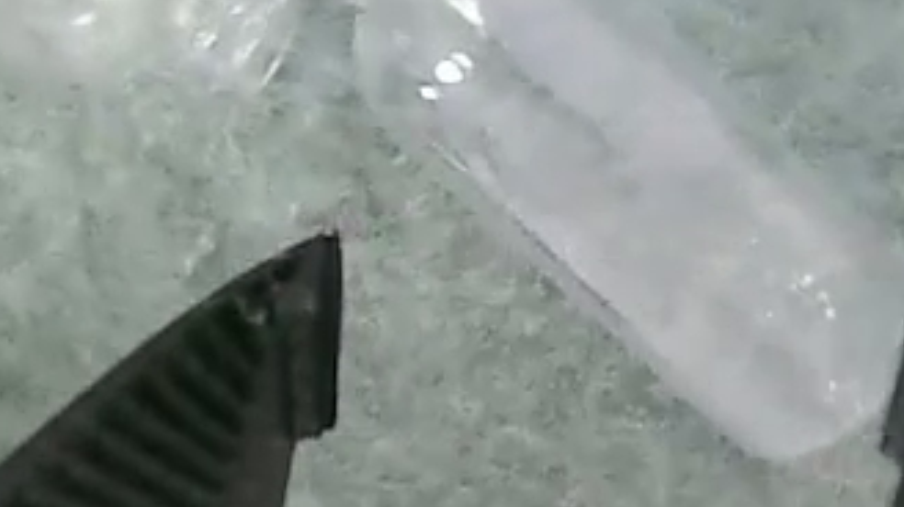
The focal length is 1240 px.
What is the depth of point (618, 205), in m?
0.22
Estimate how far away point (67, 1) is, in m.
0.21
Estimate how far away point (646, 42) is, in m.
0.21
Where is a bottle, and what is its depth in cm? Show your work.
Position in the image: (563, 108)
Edges: (518, 246), (688, 58)
Size in the image = √((688 - 518)² + (246 - 58)²) = 253 px
True size ≈ 4.6 cm
Distance = focal length · true size / size in the image = 1240 · 4.6 / 253 = 22.5 cm
